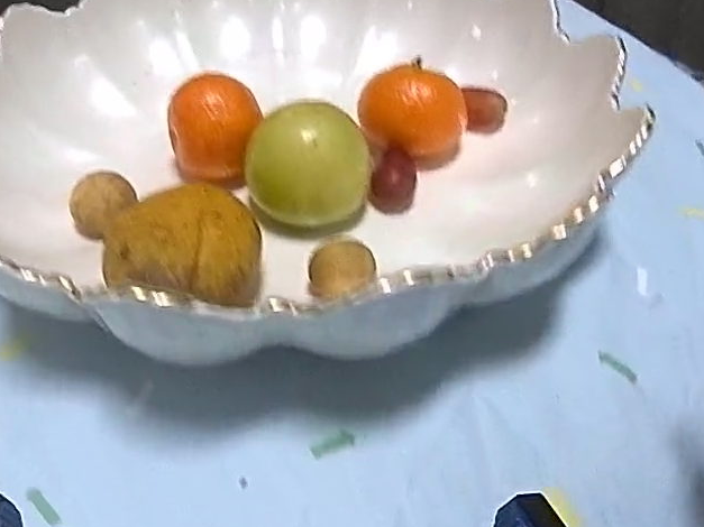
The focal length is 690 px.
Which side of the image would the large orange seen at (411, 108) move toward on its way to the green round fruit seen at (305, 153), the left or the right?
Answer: left
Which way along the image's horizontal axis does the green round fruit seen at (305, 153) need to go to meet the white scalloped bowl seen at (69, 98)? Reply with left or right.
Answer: left
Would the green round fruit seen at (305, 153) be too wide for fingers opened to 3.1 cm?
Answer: yes
